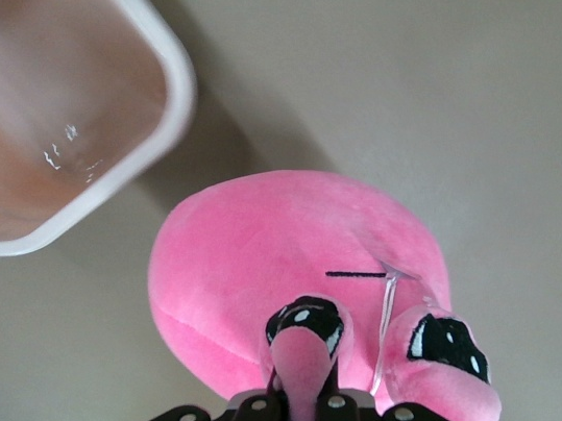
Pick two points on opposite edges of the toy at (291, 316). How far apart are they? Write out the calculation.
True size ≈ 15.2 cm
Edges: (161, 336), (448, 294)
Size in pixels = sqrt((448 - 161)^2 + (336 - 294)^2) = 290 px
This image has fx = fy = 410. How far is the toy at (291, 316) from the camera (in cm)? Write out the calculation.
Distance from the camera = focal length * true size / size in pixels = 410 * 15.2 / 290 = 21.5 cm
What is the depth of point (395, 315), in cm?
17.5
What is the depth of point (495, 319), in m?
0.546
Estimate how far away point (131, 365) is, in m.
0.515
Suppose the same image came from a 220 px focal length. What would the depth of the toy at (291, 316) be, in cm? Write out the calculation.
Distance from the camera = focal length * true size / size in pixels = 220 * 15.2 / 290 = 11.5 cm
